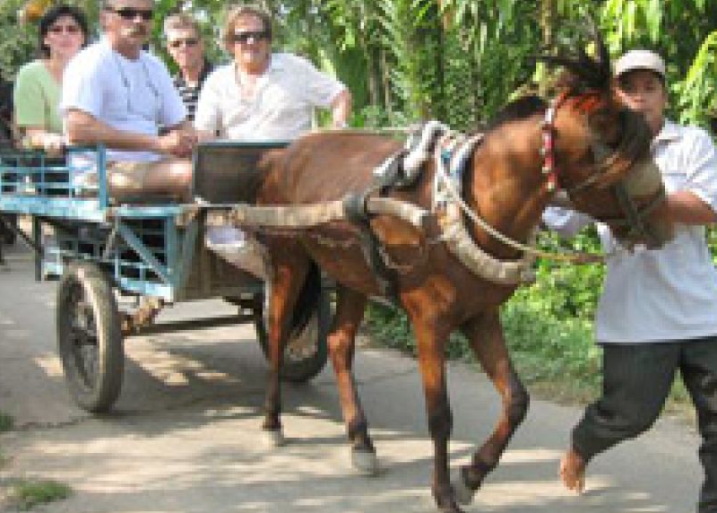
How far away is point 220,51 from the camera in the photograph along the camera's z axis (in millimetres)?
15929

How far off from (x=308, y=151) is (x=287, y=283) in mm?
666

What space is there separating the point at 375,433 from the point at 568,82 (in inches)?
94.2

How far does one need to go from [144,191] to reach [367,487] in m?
1.84

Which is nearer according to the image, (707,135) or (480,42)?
(707,135)

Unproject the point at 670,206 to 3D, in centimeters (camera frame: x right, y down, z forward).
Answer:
(106, -17, 346)

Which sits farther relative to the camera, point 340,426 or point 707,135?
point 340,426

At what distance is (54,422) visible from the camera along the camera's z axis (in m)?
5.31

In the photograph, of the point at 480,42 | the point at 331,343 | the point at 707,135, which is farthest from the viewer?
the point at 480,42

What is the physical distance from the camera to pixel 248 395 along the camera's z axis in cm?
582

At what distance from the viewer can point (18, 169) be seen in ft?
19.2

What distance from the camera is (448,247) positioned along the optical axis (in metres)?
3.70

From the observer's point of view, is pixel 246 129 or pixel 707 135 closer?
pixel 707 135

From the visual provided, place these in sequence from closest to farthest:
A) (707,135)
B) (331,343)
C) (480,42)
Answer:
(707,135), (331,343), (480,42)

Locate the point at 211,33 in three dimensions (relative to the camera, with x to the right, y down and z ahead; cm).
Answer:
(-223, -336, 1551)

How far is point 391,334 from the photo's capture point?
7.20 m

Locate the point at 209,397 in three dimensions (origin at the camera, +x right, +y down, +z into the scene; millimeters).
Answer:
(-832, 788, 5767)

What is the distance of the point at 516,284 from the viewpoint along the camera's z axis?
373 cm

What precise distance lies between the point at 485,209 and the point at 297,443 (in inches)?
74.1

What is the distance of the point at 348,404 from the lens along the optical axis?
4.68 m

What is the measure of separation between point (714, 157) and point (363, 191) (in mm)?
1364

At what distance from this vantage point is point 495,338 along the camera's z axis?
13.2ft

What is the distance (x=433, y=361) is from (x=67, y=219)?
8.72ft
